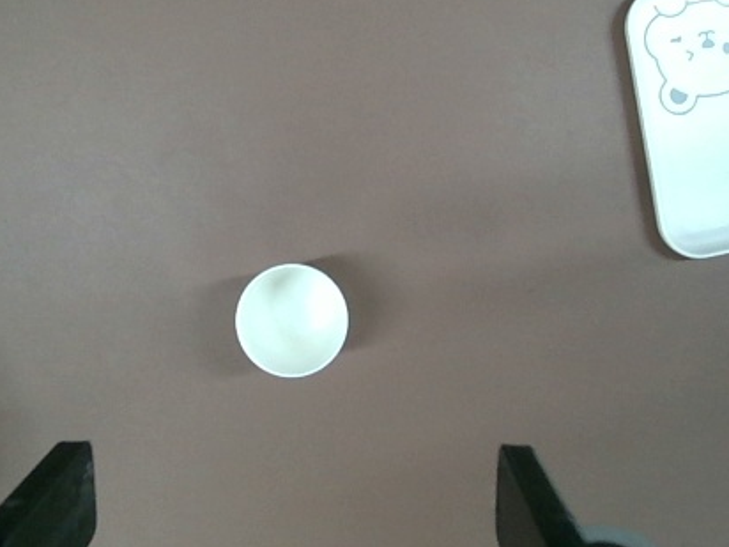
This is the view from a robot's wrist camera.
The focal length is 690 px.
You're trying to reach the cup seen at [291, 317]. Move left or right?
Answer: left
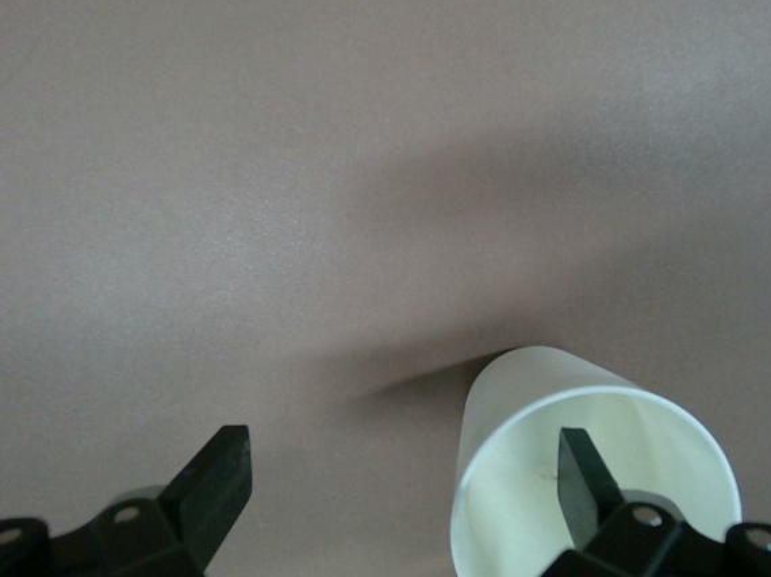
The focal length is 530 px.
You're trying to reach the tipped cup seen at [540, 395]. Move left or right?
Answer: right
